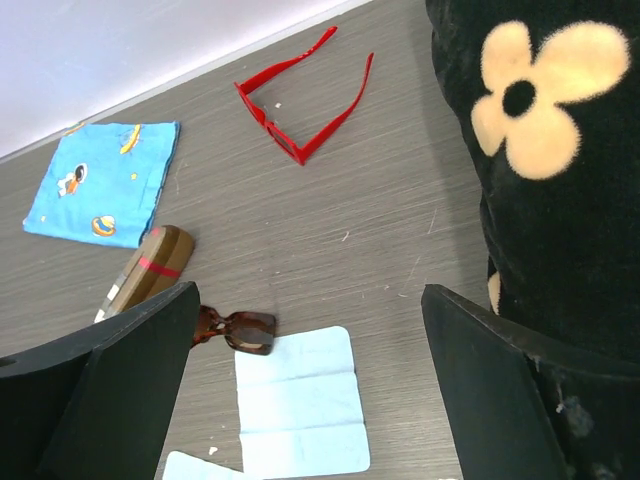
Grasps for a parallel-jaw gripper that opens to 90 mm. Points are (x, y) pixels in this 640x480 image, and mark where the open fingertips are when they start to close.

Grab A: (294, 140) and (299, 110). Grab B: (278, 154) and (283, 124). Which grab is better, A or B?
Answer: B

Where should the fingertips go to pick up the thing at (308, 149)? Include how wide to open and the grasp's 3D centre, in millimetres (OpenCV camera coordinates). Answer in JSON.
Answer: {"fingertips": [[284, 155], [299, 139]], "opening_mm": 26, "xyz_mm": [-27, -116, 470]}

